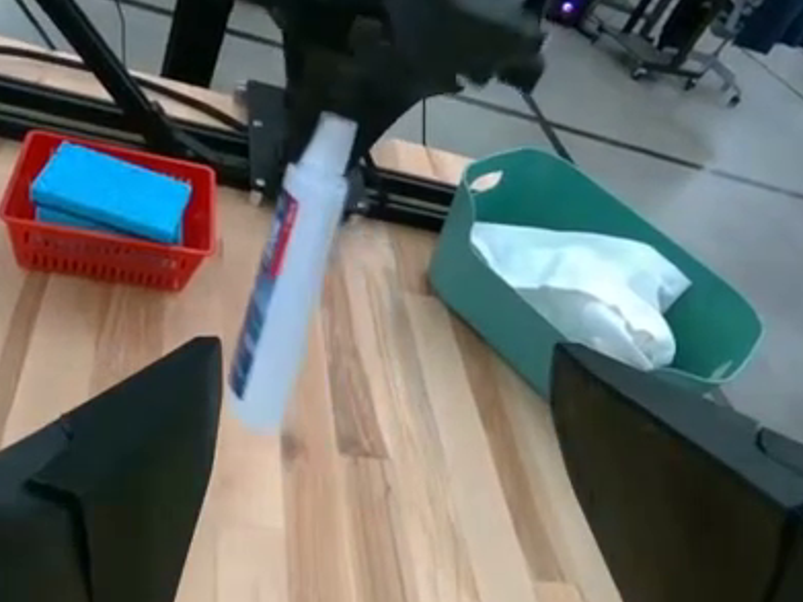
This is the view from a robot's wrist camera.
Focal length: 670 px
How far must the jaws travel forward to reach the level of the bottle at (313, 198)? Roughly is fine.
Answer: The axial distance from the jaws to the bottle at (313, 198) is 24 cm.
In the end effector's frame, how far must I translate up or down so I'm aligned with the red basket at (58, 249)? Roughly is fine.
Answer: For the arm to point straight at the red basket at (58, 249), its up/down shift in the gripper's own frame is 11 cm down.
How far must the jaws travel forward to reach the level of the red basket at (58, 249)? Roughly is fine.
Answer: The axial distance from the jaws to the red basket at (58, 249) is 36 cm.
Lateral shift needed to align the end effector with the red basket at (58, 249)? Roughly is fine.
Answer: The lateral offset of the red basket at (58, 249) from the gripper fingertips is 21 cm to the left.
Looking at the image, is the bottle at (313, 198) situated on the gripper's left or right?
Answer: For alignment with the bottle at (313, 198), the direction of travel is left.
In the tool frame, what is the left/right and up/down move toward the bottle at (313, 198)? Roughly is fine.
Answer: To line the gripper up with the bottle at (313, 198) in its own frame, it should move 2 cm to the left and 4 cm down.
